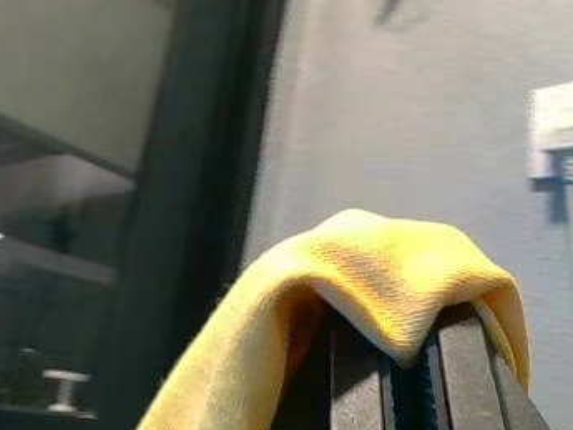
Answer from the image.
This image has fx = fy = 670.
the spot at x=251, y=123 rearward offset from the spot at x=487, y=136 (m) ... 0.178
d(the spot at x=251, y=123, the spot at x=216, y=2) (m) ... 0.164
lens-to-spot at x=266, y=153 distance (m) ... 0.795
